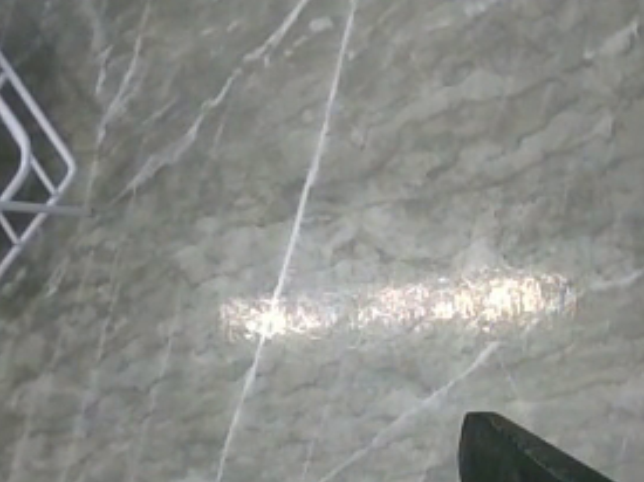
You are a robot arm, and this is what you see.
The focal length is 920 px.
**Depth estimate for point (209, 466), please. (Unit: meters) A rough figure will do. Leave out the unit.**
0.35

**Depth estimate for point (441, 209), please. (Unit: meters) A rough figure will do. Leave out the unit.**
0.32

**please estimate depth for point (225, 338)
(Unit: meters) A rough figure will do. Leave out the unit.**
0.35

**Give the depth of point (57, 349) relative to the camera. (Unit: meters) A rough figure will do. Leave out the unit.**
0.39

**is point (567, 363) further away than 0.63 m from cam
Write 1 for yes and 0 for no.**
0

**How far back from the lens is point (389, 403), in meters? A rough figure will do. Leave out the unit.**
0.32

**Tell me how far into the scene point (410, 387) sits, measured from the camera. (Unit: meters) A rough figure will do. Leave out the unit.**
0.31

